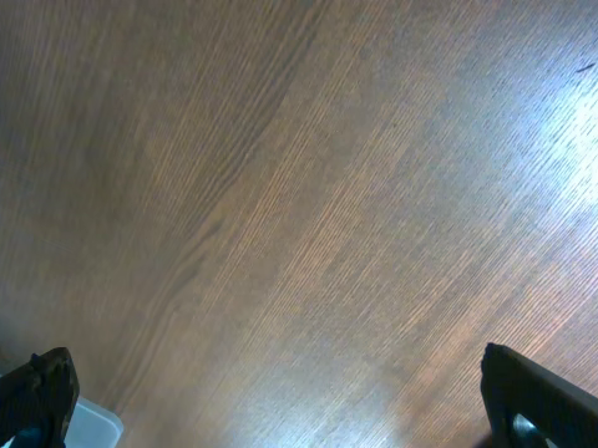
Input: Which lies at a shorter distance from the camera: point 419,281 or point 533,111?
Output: point 533,111
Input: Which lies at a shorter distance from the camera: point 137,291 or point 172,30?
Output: point 172,30
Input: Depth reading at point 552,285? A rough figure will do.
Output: 333 mm
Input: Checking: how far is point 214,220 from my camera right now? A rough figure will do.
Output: 344 mm
